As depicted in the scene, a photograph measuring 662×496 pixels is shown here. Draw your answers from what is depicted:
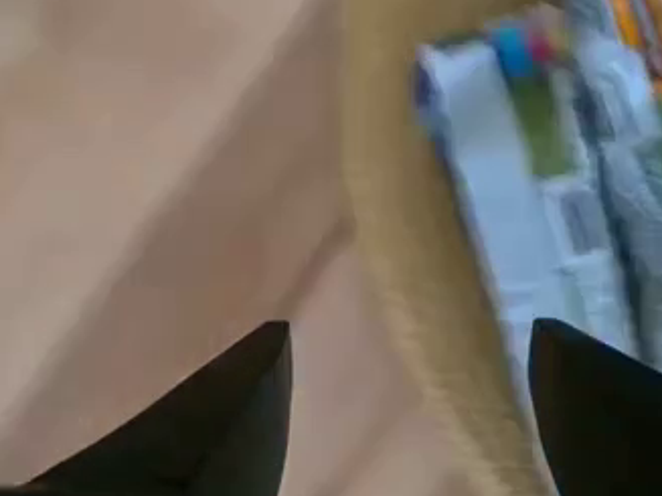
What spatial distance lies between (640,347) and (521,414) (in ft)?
0.12

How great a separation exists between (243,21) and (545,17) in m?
0.07

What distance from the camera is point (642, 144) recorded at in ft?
0.43

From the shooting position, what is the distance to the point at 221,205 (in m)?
0.16

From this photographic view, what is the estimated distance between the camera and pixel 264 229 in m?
0.16

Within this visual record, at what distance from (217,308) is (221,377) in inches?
3.07

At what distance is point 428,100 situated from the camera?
0.15 metres

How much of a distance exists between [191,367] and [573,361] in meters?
0.10

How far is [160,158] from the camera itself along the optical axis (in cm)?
15.8

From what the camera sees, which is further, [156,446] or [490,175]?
[490,175]

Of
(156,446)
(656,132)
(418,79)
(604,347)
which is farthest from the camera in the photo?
(418,79)

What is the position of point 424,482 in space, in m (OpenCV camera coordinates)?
(0.023, 0.057, 0.162)

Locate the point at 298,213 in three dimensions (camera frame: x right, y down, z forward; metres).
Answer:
(-0.008, -0.008, 0.159)

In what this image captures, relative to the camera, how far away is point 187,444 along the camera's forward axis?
0.216ft

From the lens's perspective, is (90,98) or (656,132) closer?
(656,132)

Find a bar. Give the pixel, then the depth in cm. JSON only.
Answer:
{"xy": [521, 171], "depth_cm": 13.7}

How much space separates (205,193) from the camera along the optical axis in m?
0.16

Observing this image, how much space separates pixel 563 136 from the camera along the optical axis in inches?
5.40
